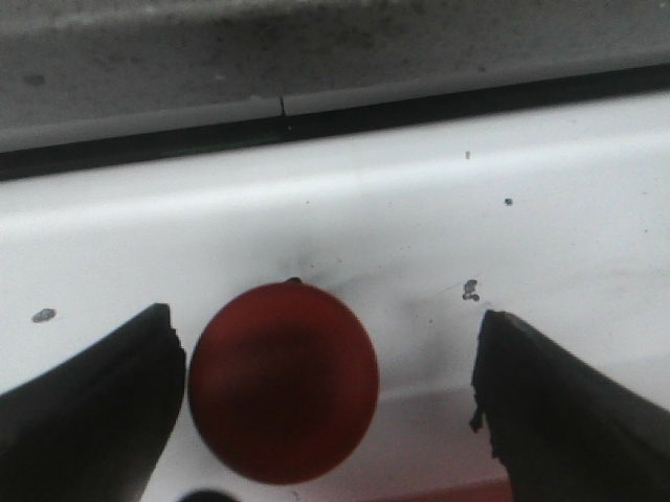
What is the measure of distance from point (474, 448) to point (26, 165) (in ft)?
0.60

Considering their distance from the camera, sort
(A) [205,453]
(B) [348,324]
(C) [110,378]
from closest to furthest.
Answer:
(C) [110,378], (B) [348,324], (A) [205,453]

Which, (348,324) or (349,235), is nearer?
(348,324)

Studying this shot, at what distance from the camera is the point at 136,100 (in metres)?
0.12

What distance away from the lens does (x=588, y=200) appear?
19.1 centimetres

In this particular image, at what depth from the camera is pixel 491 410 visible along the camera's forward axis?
10.8 centimetres

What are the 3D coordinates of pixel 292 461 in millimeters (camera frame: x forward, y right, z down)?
(98, -8, 45)

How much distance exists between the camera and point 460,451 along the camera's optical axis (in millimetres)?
167

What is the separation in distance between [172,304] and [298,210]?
0.179 feet

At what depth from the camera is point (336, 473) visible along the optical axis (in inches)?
6.46

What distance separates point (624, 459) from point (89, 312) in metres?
0.16

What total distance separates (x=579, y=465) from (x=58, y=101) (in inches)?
5.01

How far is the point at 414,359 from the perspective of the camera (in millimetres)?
176

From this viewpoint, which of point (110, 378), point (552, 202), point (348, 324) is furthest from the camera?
point (552, 202)

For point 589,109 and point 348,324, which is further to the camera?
point 589,109

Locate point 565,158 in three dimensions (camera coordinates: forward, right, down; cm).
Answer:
(19.4, 8.6, -2.6)

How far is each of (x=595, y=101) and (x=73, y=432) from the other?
0.20m

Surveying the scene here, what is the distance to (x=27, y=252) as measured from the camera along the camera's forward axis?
179 mm

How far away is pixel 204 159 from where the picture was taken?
18.8 cm

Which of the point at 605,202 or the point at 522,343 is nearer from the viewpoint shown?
the point at 522,343

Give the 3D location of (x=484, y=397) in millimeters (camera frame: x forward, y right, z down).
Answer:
(111, 32, 37)

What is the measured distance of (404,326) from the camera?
0.587 ft

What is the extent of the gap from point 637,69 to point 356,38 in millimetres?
141
